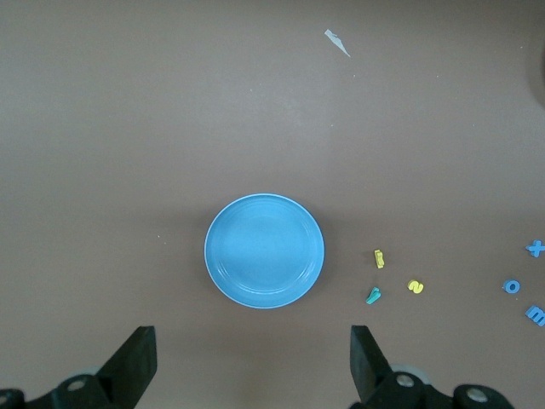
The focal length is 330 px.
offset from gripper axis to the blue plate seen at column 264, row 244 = left by 0.01 m, then down by 0.04 m
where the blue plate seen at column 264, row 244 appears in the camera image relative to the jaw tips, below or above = above
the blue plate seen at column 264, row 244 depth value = 0.57 m
